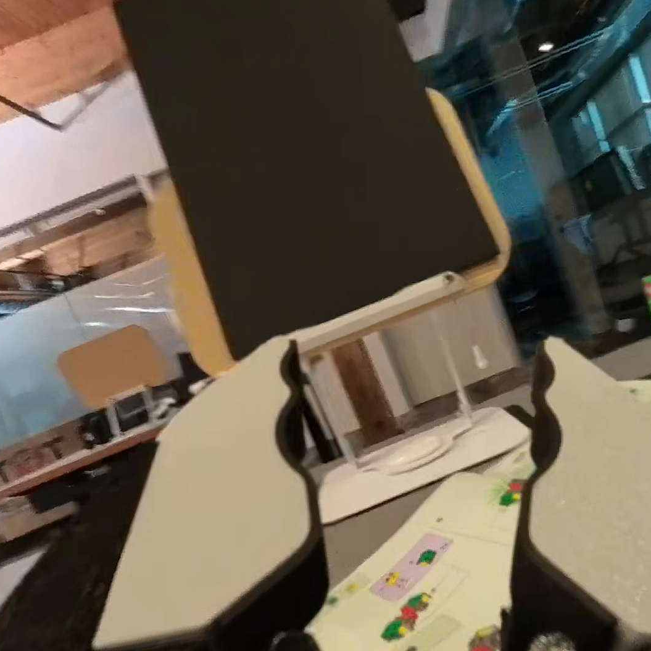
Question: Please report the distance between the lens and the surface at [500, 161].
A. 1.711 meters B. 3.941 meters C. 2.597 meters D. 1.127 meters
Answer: B

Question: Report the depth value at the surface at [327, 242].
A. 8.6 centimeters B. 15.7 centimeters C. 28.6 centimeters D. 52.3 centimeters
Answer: D

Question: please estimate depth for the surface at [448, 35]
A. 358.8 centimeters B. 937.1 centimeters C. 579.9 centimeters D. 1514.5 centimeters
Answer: A

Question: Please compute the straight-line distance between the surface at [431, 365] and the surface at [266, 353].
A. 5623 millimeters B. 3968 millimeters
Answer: B

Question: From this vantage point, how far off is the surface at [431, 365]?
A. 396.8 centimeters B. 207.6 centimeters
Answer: A

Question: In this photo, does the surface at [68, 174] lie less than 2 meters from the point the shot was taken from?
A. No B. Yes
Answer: A

